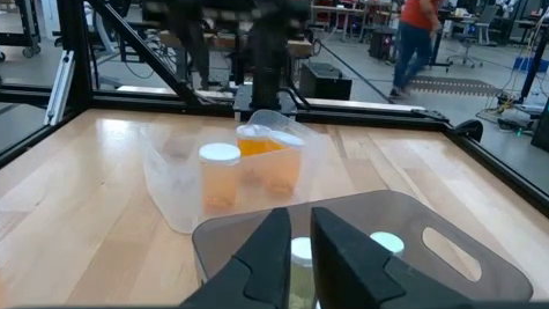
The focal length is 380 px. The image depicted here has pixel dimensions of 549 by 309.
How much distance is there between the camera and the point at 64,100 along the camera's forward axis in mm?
655

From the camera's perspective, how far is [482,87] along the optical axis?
379.9 cm

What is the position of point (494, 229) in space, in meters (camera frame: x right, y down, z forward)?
(0.264, 0.091, 0.447)

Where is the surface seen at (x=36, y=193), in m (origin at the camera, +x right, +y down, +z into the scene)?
(-0.283, 0.047, 0.438)

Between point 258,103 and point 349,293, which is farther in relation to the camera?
point 258,103

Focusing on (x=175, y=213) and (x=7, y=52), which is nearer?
(x=175, y=213)

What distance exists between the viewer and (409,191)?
1.709 ft

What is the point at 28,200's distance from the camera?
424 mm

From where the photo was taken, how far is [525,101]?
357.6 centimetres

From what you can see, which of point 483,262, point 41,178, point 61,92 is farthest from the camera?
point 61,92

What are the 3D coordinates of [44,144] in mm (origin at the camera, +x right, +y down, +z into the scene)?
(-354, -16, 569)

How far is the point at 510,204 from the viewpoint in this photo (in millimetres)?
509

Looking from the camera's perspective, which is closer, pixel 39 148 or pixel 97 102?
pixel 39 148

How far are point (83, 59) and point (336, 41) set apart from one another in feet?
13.788

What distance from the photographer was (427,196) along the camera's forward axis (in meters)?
0.511

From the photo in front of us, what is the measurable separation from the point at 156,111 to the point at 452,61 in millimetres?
4562

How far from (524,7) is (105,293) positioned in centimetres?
510.3

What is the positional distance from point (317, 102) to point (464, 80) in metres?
3.849

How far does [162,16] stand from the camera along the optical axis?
15.19 inches

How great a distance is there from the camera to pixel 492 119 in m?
3.356

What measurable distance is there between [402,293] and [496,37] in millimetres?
5203

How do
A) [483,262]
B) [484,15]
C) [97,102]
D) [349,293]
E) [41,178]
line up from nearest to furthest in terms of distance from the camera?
[349,293], [483,262], [41,178], [97,102], [484,15]

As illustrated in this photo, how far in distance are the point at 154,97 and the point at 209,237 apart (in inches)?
22.76
